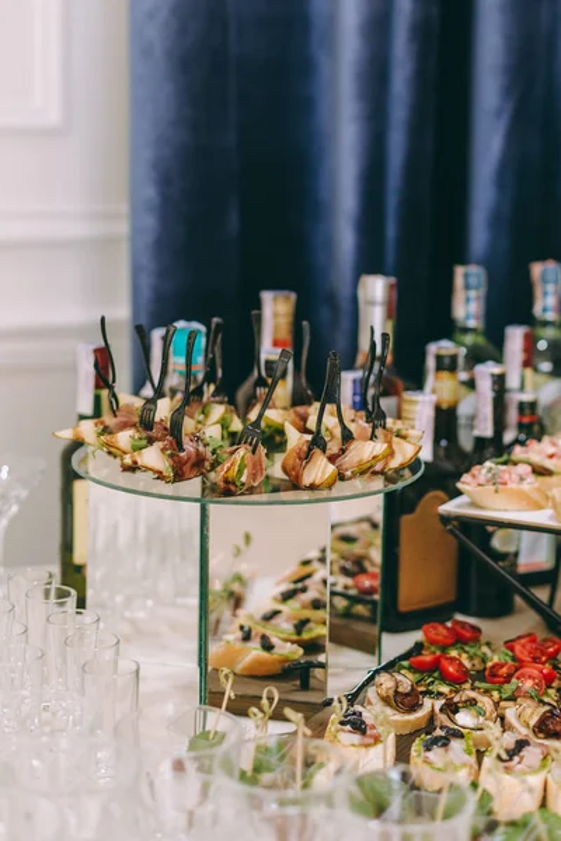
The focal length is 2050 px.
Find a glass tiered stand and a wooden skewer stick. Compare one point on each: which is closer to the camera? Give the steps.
Glass tiered stand: pixel (230, 564), depth ≈ 187.9 cm
Wooden skewer stick: pixel (299, 740), depth ≈ 152.5 cm
Depths: 152.5 < 187.9
Closer: wooden skewer stick
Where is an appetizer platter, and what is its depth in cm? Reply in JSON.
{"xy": [243, 445], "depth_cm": 185.2}
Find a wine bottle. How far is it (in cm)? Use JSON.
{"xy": [420, 506], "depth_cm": 213.9}
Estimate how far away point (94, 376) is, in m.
2.093
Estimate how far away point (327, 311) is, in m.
2.508
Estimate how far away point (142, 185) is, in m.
2.346
